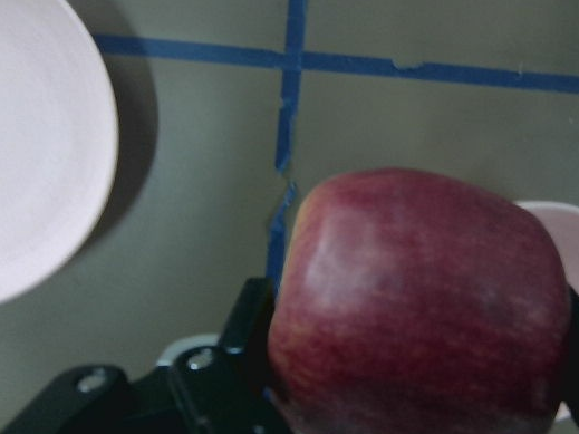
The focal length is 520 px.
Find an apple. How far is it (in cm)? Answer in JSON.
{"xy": [421, 305], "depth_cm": 11.3}
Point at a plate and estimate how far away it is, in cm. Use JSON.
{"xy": [41, 200], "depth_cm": 27.9}
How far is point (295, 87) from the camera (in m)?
0.284
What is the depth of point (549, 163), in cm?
30.2
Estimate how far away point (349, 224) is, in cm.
12.3
